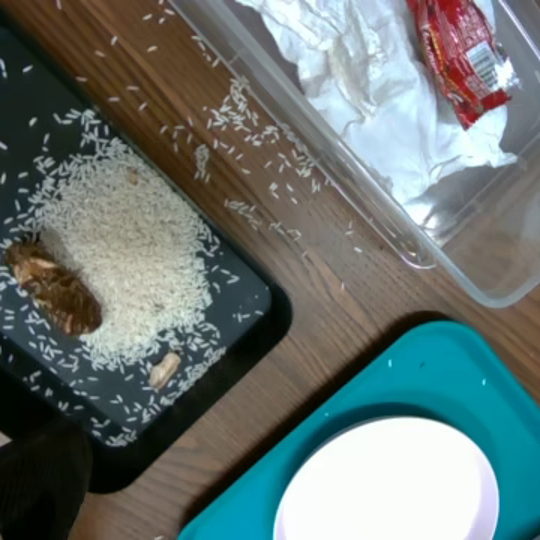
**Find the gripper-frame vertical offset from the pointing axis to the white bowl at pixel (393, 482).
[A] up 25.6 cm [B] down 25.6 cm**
[B]

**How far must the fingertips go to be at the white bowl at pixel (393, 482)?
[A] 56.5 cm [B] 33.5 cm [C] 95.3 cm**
[B]

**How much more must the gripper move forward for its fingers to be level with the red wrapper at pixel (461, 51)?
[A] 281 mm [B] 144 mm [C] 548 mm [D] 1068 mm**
[A]

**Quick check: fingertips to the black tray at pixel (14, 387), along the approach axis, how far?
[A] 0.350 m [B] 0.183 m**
[B]

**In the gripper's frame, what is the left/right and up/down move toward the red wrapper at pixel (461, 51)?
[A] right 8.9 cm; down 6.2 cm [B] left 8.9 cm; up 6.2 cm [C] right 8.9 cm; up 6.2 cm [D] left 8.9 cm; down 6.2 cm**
[C]

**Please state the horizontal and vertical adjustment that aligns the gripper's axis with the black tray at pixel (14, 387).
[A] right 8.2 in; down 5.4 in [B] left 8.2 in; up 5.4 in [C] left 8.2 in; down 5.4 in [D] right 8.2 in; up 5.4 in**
[C]

